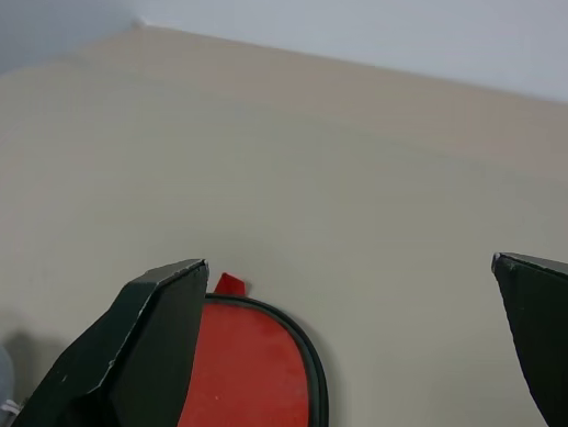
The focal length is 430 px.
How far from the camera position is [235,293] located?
0.294 meters

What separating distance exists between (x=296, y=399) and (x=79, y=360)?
19.1 centimetres

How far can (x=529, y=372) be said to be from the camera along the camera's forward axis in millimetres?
85

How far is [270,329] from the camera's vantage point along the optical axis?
0.265 metres

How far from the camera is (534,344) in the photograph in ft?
0.272

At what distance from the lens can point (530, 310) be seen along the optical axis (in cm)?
8.5

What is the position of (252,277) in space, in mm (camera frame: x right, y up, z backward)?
(-23, -47, -319)

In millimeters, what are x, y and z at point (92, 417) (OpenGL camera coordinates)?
(-26, -27, -58)

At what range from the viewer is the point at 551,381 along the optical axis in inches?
3.04

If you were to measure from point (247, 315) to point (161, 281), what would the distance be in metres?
0.202

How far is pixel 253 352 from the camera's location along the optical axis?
25.5cm

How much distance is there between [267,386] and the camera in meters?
0.239

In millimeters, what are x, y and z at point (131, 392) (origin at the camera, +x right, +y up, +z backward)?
(-22, -26, -63)

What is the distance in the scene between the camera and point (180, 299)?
0.084 metres
